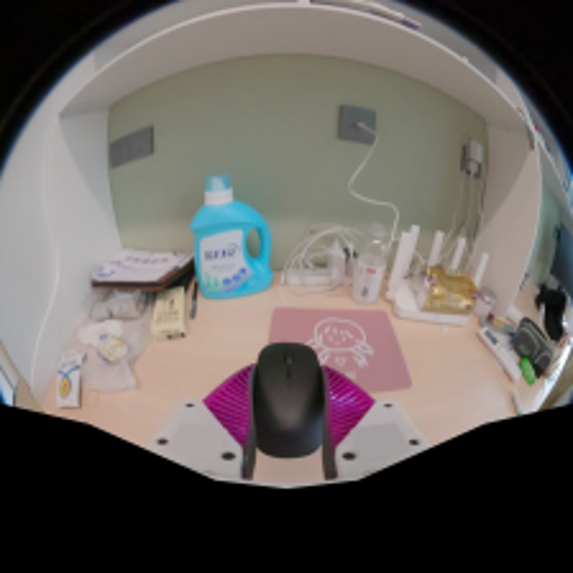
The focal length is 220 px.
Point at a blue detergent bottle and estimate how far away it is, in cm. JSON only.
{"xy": [221, 228], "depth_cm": 42.7}
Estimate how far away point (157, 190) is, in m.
0.495
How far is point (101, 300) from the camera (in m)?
0.449
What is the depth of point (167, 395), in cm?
30.0
